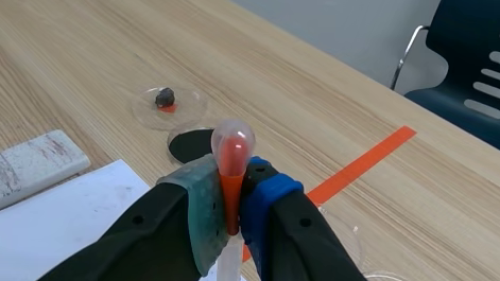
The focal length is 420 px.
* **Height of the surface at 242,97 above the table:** 0 mm
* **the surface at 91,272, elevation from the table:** 249 mm
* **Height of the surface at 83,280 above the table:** 250 mm
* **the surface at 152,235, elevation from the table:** 243 mm
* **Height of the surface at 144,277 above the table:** 238 mm
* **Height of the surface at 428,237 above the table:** 0 mm
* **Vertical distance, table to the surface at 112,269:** 248 mm
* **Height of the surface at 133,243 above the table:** 246 mm
